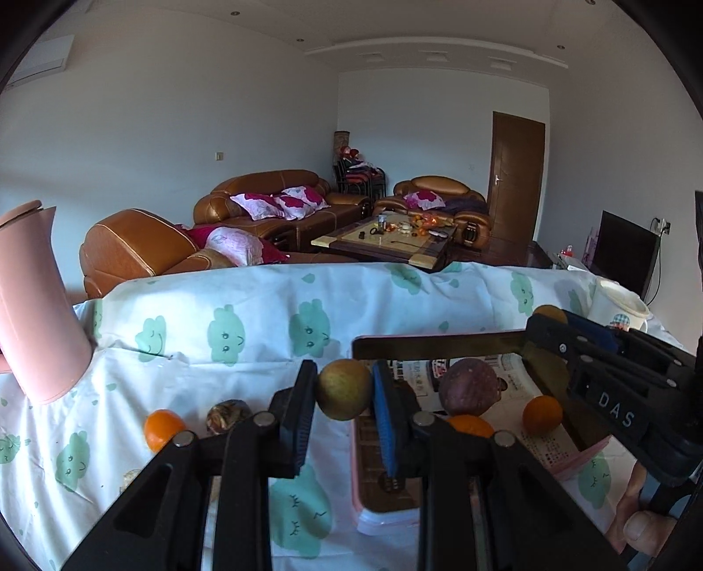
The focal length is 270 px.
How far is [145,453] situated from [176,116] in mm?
2710

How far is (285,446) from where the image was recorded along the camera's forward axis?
69 millimetres

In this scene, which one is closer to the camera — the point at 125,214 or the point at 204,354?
the point at 204,354

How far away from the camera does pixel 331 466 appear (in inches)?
6.34

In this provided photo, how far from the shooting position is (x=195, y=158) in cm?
203.4

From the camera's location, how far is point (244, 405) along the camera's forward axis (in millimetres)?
188

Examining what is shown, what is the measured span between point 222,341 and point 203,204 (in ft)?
8.014

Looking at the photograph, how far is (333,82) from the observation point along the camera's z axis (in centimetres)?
348.4

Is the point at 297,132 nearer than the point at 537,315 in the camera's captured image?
No

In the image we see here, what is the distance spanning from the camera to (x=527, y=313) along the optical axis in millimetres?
302

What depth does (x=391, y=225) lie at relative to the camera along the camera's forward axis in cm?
203.0

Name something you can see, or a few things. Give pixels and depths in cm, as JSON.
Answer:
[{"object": "brown mottled fruit", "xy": [229, 415], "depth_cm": 17.2}, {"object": "dark purple fruit", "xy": [469, 387], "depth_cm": 17.4}, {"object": "counter", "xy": [246, 308], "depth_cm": 27.0}, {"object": "greenish-brown fruit", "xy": [344, 389], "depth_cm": 10.0}]

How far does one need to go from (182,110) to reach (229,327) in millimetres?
2641

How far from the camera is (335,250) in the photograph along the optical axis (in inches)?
63.48

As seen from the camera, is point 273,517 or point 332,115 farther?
point 332,115

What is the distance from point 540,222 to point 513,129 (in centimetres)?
157.9

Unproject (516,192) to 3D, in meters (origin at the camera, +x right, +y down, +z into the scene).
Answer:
(2.751, -1.726, 3.384)

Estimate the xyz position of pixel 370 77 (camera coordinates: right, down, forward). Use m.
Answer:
(0.448, -3.784, 3.383)
